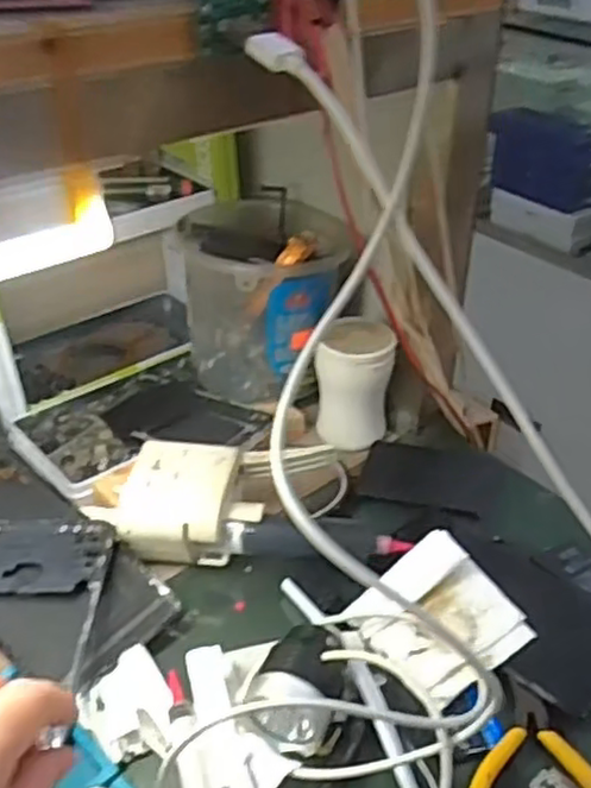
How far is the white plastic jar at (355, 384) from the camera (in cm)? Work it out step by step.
Edges: (361, 317), (344, 451)
Actual size: about 9.5 cm
Apparent size = sqrt((361 - 344)^2 + (451 - 317)^2) = 135 px
Focal length: about 790 px
Distance from the camera = focal length * actual size / apparent size = 790 * 9.5 / 135 = 55.6 cm
